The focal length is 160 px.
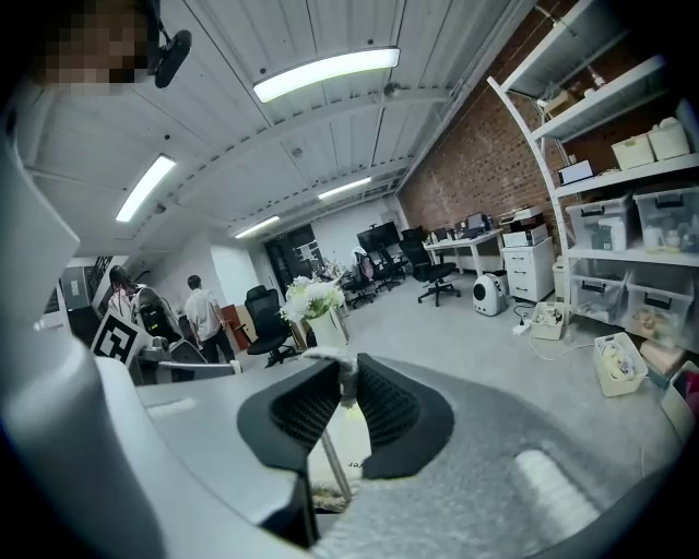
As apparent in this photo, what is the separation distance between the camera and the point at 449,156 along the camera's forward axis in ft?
7.116

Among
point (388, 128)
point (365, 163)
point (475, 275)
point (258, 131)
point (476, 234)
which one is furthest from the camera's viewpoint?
point (365, 163)

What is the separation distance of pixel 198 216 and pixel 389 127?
12.850 feet

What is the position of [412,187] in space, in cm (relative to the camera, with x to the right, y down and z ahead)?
(166.6, -225.5, 390.7)

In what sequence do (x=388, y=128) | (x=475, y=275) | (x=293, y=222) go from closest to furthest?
(x=388, y=128), (x=475, y=275), (x=293, y=222)

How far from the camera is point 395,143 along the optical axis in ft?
8.955

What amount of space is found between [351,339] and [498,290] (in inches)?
73.30

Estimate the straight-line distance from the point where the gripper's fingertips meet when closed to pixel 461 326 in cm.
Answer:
187.3

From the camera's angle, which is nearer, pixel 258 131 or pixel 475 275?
pixel 258 131

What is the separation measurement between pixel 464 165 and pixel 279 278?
5.129m

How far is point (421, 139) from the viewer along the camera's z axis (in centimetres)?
262.9

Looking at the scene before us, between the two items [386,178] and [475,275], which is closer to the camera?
[475,275]

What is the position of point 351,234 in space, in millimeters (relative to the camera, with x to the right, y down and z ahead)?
(71, -1170, 4887)

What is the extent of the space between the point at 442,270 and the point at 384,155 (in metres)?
2.766

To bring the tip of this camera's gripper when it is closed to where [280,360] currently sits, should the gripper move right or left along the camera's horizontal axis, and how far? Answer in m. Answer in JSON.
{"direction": "left", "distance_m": 0.886}

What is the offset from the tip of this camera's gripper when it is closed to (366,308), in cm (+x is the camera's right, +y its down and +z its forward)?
(36.2, 66.0, 316.8)

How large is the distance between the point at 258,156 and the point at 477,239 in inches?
125.22

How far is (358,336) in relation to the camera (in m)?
2.189

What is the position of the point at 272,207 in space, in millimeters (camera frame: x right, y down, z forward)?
(-1844, -1577, 3654)

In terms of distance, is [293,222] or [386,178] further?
[293,222]

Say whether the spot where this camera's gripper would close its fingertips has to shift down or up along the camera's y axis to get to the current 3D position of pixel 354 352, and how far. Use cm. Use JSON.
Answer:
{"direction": "down", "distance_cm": 87.5}

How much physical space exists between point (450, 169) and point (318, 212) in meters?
3.584

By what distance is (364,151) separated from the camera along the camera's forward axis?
277.3 centimetres

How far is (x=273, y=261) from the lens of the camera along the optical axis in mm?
4762

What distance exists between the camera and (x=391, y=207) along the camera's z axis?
4.972m

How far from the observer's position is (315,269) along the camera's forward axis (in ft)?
11.365

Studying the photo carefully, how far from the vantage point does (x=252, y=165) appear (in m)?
2.064
